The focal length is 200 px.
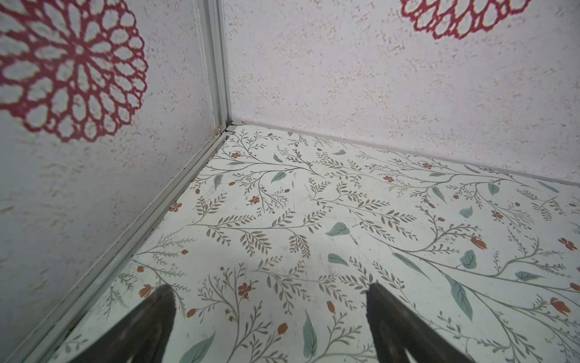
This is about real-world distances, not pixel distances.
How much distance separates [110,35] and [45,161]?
0.475ft

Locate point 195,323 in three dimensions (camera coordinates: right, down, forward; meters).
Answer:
(-0.069, 0.120, 0.180)

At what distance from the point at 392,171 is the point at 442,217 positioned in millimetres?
96

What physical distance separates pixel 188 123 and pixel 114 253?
23.7 centimetres

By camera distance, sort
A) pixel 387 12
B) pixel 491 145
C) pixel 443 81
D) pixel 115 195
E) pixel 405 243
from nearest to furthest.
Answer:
pixel 405 243, pixel 115 195, pixel 387 12, pixel 443 81, pixel 491 145

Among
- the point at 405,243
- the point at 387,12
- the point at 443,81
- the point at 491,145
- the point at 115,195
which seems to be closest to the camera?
the point at 405,243

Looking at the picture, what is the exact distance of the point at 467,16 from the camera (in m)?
0.296

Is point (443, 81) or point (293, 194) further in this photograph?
point (443, 81)

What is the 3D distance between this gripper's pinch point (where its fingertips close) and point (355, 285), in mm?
153

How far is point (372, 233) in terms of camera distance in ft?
0.834

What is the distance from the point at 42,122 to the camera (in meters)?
0.186

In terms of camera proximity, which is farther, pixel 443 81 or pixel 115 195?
pixel 443 81

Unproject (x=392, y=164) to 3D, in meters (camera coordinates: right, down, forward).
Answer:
(0.212, -0.025, 0.359)

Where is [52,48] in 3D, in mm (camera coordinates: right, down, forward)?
(-200, -111, 183)

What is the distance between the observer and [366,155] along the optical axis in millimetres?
376

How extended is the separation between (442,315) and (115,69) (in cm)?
42.9

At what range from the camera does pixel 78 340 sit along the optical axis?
0.169 metres

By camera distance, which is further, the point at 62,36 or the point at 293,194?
the point at 293,194

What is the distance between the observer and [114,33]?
0.231 metres

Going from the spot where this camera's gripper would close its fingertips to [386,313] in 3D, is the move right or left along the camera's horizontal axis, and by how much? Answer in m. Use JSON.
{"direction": "right", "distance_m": 0.045}

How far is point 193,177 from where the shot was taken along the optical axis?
12.77 inches

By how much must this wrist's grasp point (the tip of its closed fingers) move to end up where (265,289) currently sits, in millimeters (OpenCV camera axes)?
(-7, 52, 109)

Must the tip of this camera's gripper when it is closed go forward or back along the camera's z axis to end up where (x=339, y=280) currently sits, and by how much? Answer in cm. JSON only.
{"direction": "forward", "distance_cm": 11.8}

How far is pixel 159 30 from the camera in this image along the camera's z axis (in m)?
0.289

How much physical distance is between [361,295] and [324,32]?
0.378 metres

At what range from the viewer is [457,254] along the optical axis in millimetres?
238

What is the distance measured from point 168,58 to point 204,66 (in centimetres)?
9.6
